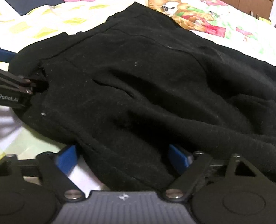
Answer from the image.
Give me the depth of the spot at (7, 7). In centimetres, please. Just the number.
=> 39.1
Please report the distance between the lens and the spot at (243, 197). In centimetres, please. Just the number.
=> 5.1
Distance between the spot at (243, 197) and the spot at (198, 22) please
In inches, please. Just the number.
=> 22.5
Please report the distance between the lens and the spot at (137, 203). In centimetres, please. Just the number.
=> 5.4
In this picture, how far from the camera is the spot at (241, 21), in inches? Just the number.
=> 26.5
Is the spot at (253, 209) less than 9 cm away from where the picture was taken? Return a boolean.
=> True
